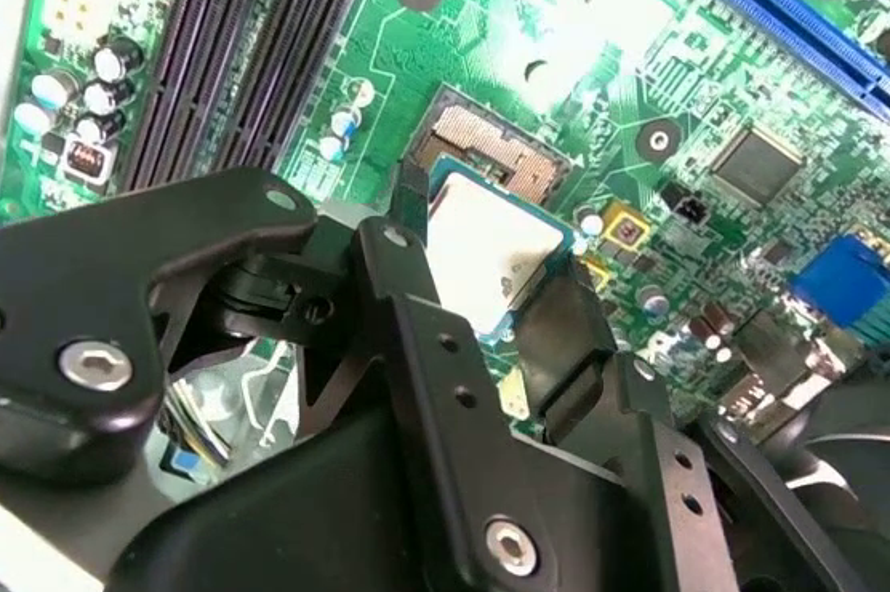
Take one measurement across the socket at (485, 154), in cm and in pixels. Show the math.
Actual size ~ 4.2 cm
Edges: (421, 119), (552, 192)
Size in the image = sqrt((552 - 421)**2 + (192 - 119)**2) = 150 px
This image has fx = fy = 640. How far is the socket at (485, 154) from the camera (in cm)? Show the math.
Depth = focal length * actual size / size in the image = 640 * 4.2 / 150 = 17.9 cm
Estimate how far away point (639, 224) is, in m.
0.180
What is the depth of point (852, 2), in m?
0.152
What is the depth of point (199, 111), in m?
0.161
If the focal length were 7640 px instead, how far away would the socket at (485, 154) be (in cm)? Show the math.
Depth = focal length * actual size / size in the image = 7640 * 4.2 / 150 = 213.9 cm
